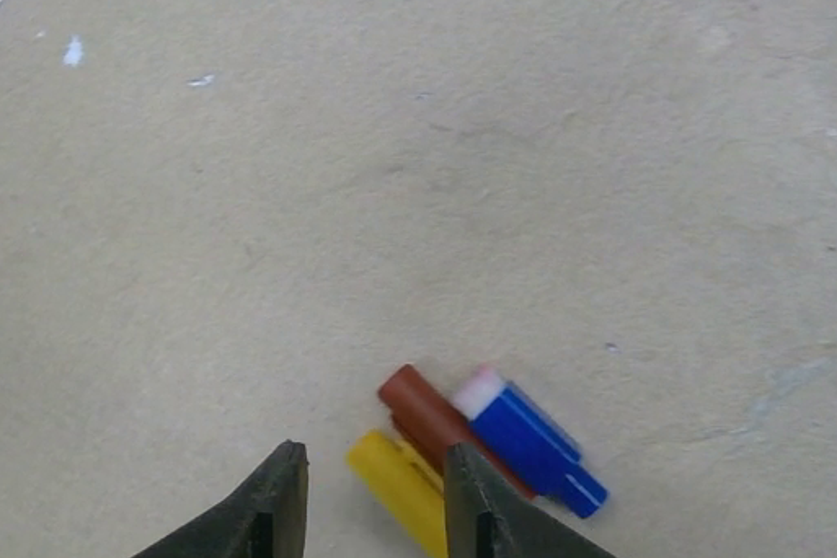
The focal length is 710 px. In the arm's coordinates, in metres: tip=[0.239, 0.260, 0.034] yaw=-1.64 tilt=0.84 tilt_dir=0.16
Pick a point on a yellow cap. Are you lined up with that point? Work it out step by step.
Yellow cap: pixel (405, 488)
Where the gripper would land if lowered vertically: (394, 444)
Error right in the picture ≈ 0.003 m
Error up in the picture ≈ -0.010 m
Picture right, in the arm's axes = (cos(yaw), sin(yaw)) = (cos(-1.64), sin(-1.64)) = (-0.069, -0.998)
Picture up, in the arm's axes = (-sin(yaw), cos(yaw)) = (0.998, -0.069)
Move = error right × picture right + error up × picture up = 0.003 × (-0.069, -0.998) + (-0.010) × (0.998, -0.069) = (-0.010, -0.002) m
New position = tip + move = (0.239, 0.260) + (-0.010, -0.002) = (0.229, 0.258) m
Length of the move = √((-0.010)² + (-0.002)²) = 0.010 m
Lined up (within 0.02 m)? 0.010 < 0.02, so yes
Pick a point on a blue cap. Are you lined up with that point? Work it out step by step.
Blue cap: pixel (514, 429)
Where the gripper would land if lowered vertically: (394, 444)
Error right in the picture ≈ 0.029 m
Error up in the picture ≈ 0.005 m
Picture right, in the arm's axes = (cos(yaw), sin(yaw)) = (cos(-1.64), sin(-1.64)) = (-0.069, -0.998)
Picture up, in the arm's axes = (-sin(yaw), cos(yaw)) = (0.998, -0.069)
Move = error right × picture right + error up × picture up = 0.029 × (-0.069, -0.998) + 0.005 × (0.998, -0.069) = (0.003, -0.029) m
New position = tip + move = (0.239, 0.260) + (0.003, -0.029) = (0.242, 0.231) m
Length of the move = √(0.003² + (-0.029)²) = 0.029 m
Lined up (within 0.02 m)? 0.029 ≥ 0.02, so no
